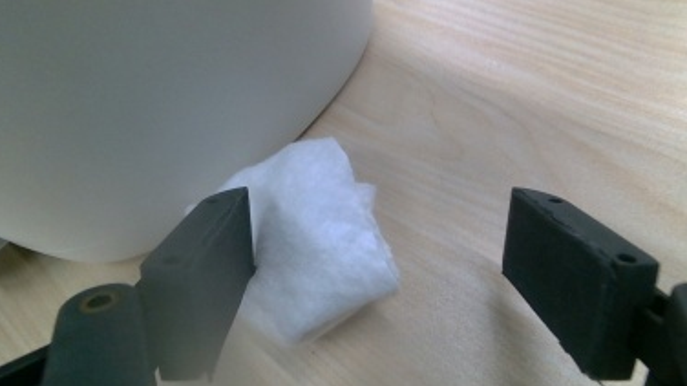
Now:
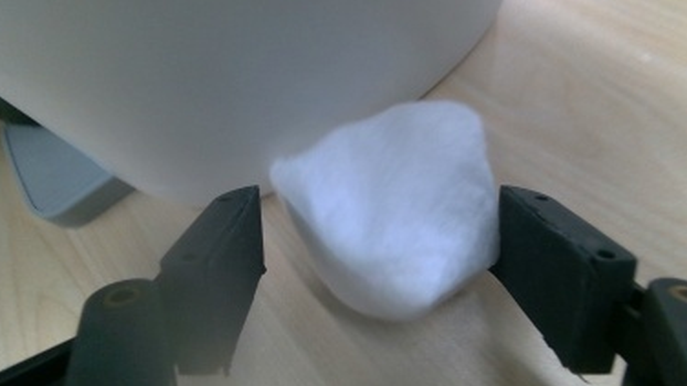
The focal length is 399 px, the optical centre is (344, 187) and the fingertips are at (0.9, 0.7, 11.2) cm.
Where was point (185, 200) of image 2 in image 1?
[103, 255]
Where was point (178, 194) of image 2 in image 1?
[93, 251]
